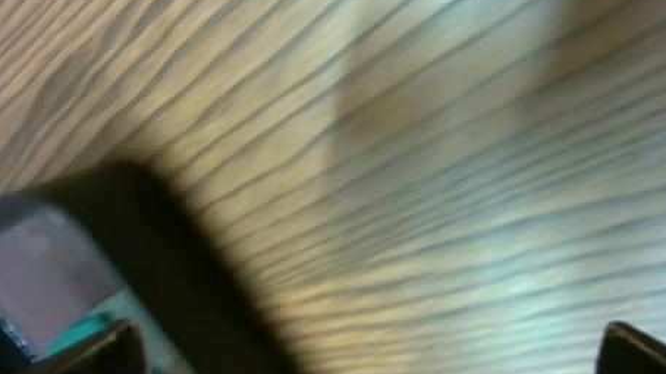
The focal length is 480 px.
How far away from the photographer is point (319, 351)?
0.210 metres

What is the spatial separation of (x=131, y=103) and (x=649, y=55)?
0.171 metres

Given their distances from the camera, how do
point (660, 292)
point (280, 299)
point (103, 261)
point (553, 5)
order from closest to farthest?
point (553, 5), point (660, 292), point (103, 261), point (280, 299)

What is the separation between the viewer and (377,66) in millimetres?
141

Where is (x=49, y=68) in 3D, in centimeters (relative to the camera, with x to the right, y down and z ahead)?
(-11.0, -4.6, 19.1)

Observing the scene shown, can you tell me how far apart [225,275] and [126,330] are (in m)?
0.116

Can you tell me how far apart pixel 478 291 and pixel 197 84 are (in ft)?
0.400

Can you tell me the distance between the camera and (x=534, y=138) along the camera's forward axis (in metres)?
0.133

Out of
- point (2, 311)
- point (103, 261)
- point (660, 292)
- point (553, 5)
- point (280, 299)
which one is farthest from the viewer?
point (2, 311)

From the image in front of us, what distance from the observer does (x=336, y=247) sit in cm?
17.9

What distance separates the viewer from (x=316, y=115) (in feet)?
0.513

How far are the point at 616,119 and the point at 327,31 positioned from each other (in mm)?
85

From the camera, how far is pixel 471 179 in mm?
146

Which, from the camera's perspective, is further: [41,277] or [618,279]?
[41,277]

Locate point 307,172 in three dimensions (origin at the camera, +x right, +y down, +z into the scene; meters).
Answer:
(-0.009, -0.005, 0.168)

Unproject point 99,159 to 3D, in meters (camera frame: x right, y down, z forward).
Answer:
(-0.097, -0.012, 0.205)

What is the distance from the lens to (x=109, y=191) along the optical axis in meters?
0.177

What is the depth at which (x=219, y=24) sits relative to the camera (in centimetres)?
15.4

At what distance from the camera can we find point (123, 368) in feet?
0.302

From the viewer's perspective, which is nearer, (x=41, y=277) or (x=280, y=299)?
(x=280, y=299)

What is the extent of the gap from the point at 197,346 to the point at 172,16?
0.117 m

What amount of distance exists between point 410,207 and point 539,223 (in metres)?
0.041

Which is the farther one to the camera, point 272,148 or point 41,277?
point 41,277
